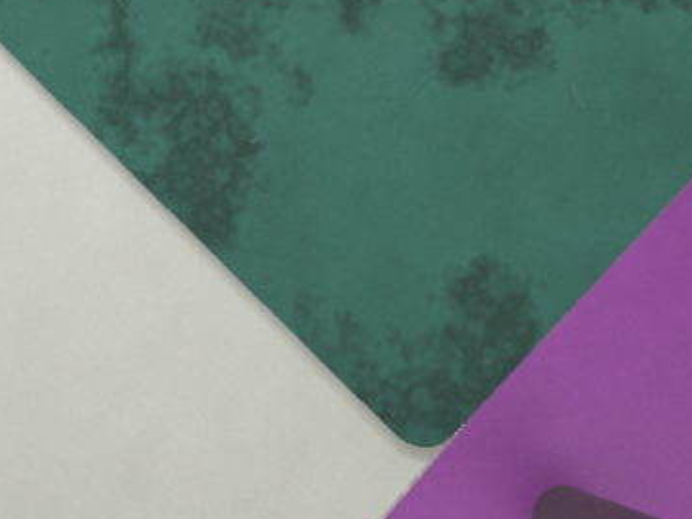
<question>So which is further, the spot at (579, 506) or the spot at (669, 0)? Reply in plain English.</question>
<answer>The spot at (579, 506).</answer>
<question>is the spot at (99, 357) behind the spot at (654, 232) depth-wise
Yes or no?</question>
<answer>No</answer>
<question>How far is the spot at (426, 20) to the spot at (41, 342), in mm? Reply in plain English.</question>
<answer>I'd say 217 millimeters.</answer>
